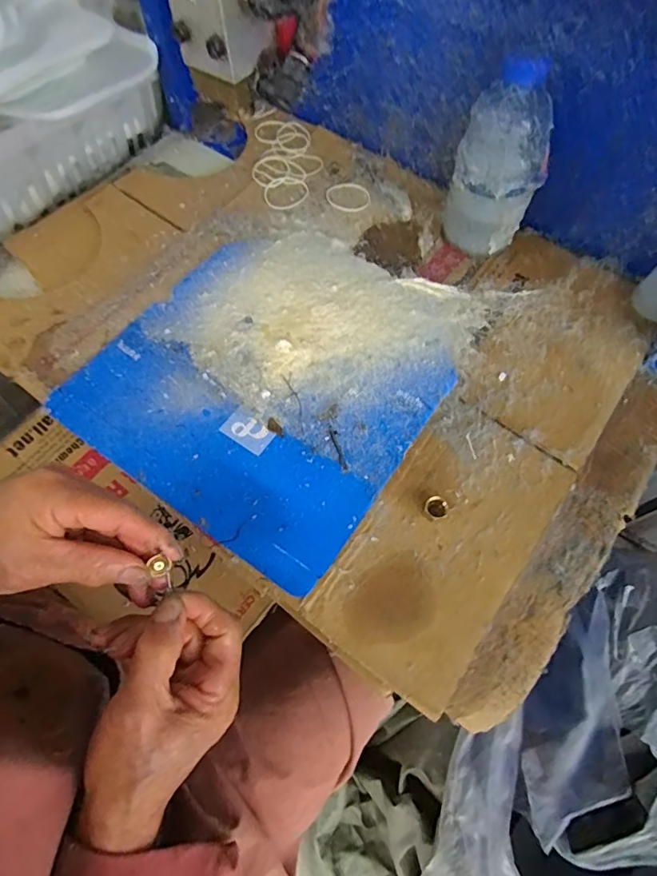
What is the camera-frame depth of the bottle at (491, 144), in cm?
48.2
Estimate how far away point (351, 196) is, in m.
0.574
